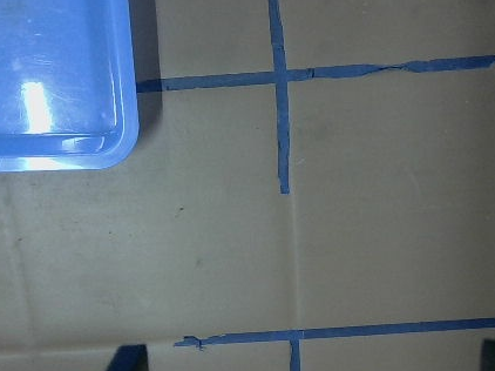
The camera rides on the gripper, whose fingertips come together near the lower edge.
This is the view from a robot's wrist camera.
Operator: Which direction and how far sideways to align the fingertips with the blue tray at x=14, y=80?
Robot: left: 0.226 m
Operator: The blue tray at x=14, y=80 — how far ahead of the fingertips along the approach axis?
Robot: about 0.303 m
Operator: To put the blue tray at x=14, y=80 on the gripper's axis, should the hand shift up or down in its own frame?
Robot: up
